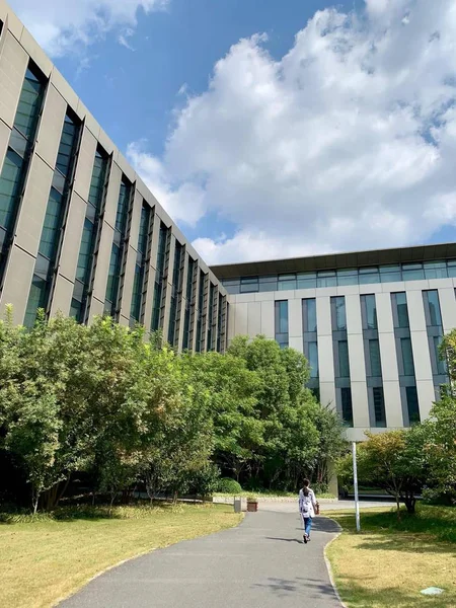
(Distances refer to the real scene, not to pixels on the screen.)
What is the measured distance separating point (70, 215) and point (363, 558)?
17.3 m

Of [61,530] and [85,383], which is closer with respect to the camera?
[61,530]

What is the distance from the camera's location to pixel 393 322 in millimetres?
38438

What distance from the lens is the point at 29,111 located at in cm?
1858

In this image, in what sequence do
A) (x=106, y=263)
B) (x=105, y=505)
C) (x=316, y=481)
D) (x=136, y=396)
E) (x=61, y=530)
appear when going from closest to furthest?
(x=61, y=530)
(x=136, y=396)
(x=105, y=505)
(x=106, y=263)
(x=316, y=481)

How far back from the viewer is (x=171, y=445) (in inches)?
767

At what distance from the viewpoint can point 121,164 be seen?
25094 mm

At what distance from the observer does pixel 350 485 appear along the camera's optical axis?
1115 inches

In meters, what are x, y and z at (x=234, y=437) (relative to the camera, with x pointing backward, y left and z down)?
(-26.61, -0.39, 7.81)

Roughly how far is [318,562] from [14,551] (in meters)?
6.22

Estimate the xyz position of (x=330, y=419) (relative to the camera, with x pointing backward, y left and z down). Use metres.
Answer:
(-34.41, -7.79, 8.71)

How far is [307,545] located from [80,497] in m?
11.1

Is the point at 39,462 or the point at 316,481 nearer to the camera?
the point at 39,462

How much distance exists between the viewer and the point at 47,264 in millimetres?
19109

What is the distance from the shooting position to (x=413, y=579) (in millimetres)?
7770

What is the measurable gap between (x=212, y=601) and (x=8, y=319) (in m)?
11.3

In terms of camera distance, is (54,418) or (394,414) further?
(394,414)

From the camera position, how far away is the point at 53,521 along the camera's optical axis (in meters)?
13.9

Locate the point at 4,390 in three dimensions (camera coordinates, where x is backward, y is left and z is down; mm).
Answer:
(-12875, 6335, 2457)

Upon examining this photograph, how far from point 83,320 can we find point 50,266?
315 cm

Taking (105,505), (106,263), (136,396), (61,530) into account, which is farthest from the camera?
(106,263)

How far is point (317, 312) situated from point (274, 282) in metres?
5.71

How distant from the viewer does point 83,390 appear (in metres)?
14.7
